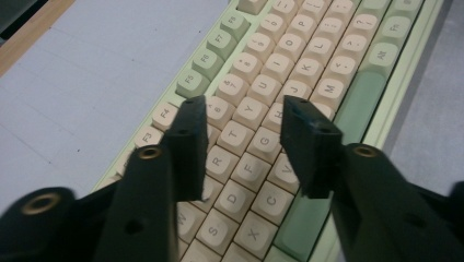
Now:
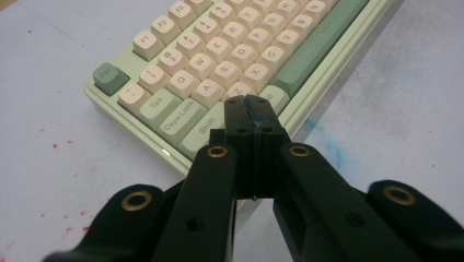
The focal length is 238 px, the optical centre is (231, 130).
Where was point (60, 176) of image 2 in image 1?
out of view
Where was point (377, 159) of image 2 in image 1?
out of view
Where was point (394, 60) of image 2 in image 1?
[429, 163]
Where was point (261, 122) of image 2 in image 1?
on the gripper
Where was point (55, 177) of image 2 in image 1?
out of view
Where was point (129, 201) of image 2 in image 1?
on the gripper
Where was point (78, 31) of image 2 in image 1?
[43, 141]
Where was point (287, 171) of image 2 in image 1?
on the gripper
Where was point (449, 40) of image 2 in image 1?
out of view
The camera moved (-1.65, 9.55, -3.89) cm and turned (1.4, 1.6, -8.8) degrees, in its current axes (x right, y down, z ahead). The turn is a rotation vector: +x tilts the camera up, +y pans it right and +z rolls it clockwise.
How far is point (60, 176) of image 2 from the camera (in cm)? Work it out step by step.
Same point in image 1: out of view, so can't triangulate
Estimated depth ≈ 17.4 cm
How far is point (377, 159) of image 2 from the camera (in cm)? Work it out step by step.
Same point in image 1: out of view, so can't triangulate
Estimated depth ≈ 15.0 cm
